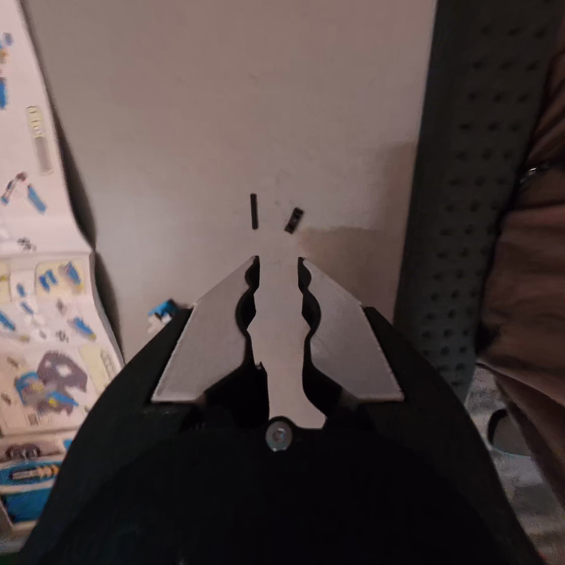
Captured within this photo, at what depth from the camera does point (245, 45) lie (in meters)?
0.18

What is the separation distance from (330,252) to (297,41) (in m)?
0.17

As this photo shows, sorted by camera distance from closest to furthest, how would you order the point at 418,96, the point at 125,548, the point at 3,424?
the point at 125,548
the point at 418,96
the point at 3,424

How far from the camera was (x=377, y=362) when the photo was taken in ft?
0.24

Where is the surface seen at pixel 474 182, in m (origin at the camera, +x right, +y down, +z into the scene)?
(0.171, -0.089, 0.211)

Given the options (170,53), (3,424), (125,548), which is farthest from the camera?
(3,424)

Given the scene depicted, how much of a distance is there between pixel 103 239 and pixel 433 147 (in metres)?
0.30

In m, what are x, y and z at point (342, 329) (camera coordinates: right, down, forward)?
(0.021, 0.017, 0.084)

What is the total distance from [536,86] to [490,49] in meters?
0.05

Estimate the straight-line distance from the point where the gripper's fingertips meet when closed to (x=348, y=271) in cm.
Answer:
11.3

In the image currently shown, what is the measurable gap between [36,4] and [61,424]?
357 millimetres

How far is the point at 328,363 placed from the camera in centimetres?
7.2

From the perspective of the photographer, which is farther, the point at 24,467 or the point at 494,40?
the point at 24,467

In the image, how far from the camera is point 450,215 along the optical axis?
217 mm

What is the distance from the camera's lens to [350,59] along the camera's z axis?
0.19m

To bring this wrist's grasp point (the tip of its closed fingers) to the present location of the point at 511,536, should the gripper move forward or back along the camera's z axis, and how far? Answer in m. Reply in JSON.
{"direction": "back", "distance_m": 0.111}

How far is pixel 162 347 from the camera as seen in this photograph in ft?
0.25

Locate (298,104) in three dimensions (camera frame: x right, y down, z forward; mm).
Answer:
(13, -148, 197)

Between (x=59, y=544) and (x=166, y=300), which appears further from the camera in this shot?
(x=166, y=300)

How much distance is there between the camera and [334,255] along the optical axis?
237 millimetres

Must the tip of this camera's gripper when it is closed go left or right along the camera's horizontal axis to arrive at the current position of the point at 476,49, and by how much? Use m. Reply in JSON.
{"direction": "right", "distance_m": 0.149}

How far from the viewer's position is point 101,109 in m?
0.18

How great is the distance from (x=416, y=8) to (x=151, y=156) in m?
0.24

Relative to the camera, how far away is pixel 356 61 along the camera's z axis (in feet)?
0.63

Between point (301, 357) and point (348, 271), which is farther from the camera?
point (301, 357)

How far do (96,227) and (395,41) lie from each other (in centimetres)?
29.3

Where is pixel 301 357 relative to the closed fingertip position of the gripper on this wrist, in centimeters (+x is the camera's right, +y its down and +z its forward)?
(2.1, 9.7, 11.1)
